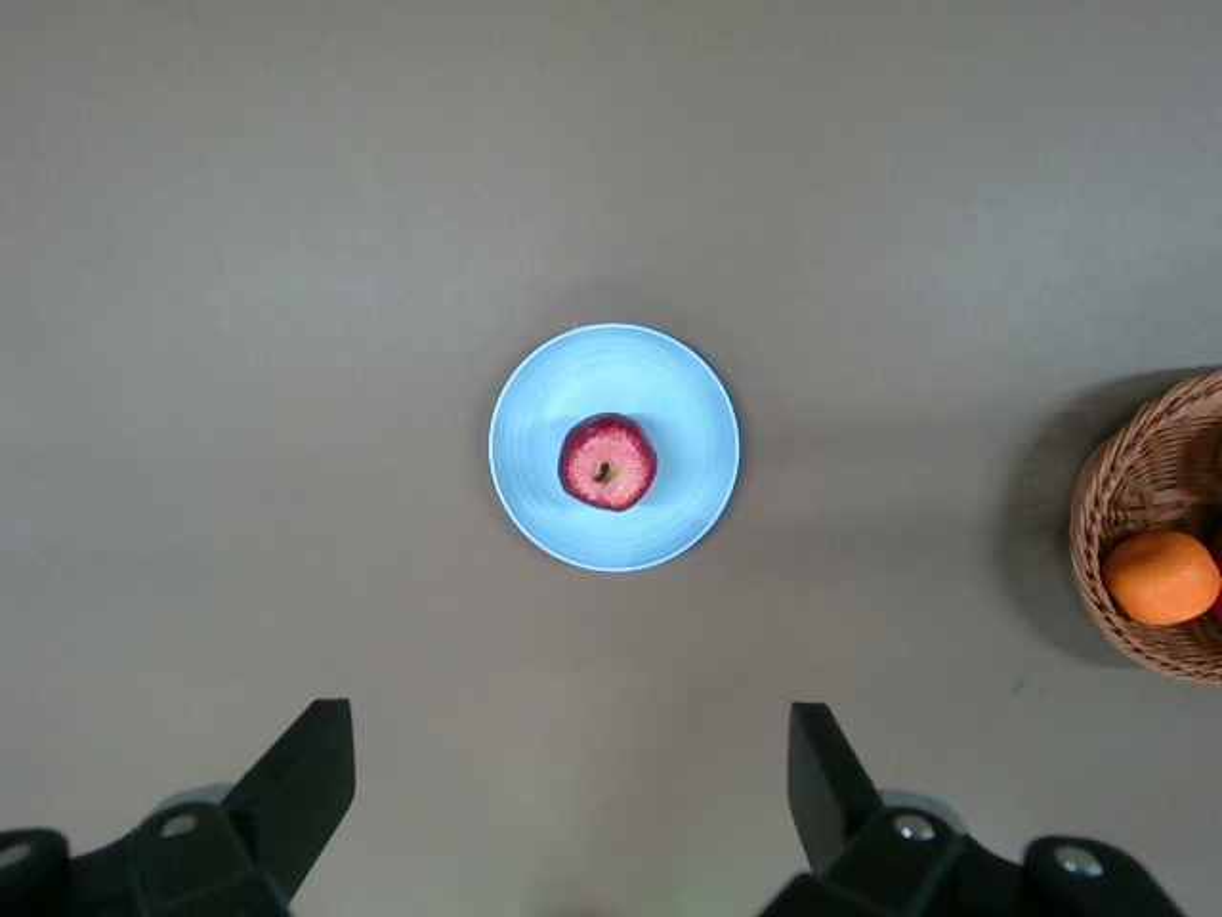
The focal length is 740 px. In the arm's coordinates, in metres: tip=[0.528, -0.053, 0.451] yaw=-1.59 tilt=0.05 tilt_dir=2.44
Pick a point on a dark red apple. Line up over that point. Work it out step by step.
Dark red apple: at (608, 459)
Where the gripper would land: (618, 488)
Gap right in the image ≈ -0.006 m
Gap up in the image ≈ 0.021 m
Image right, in the arm's axes = (cos(yaw), sin(yaw)) = (cos(-1.59), sin(-1.59)) = (-0.019, -1.000)
Image up, in the arm's axes = (-sin(yaw), cos(yaw)) = (1.000, -0.019)
Move = gap right × image right + gap up × image up = -0.006 × (-0.019, -1.000) + 0.021 × (1.000, -0.019) = (0.021, 0.006) m
Target = tip + move = (0.528, -0.053) + (0.021, 0.006) = (0.549, -0.047) m
Length of the move = √(0.021² + 0.006²) = 0.022 m
Already lined up (within 0.02 m)? 0.022 ≥ 0.02, so no
